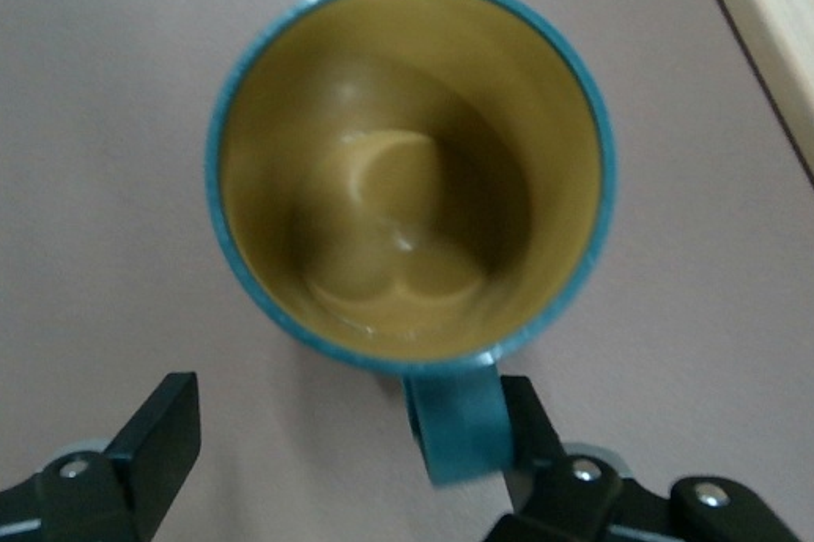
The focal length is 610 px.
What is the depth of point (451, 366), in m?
0.111
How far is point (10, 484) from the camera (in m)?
0.193
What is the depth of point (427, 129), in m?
0.214
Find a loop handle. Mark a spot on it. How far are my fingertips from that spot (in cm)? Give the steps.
Where the fingertips would meet: pixel (347, 418), depth: about 16.4 cm
Loop handle: pixel (452, 424), depth: about 12.8 cm
Forward = object depth - fingertip depth = 12.8 - 16.4 = -3.6 cm
Right of the fingertips: about 2.4 cm
Down from the fingertips: about -1.3 cm
Straight-line distance = sqrt(forward^2 + right^2 + down^2) = sqrt((-3.6)^2 + 2.4^2 + (-1.3)^2) = 4.5 cm
